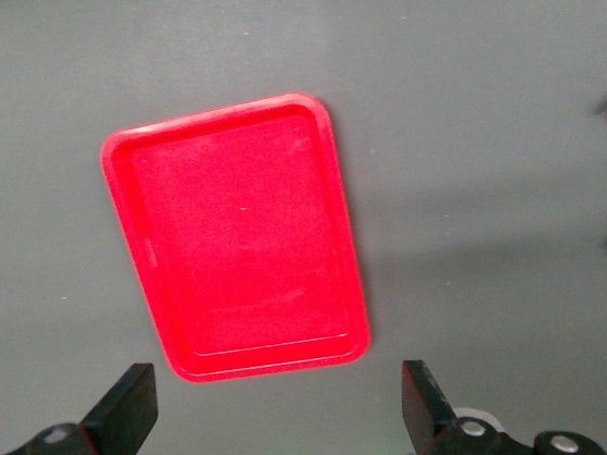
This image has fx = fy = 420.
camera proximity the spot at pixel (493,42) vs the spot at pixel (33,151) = The spot at pixel (493,42)
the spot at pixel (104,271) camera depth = 55.5 cm
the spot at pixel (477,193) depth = 48.6 cm
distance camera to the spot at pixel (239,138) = 49.0 cm
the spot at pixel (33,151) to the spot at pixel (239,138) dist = 25.8 cm
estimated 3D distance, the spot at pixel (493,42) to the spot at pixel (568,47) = 7.8 cm
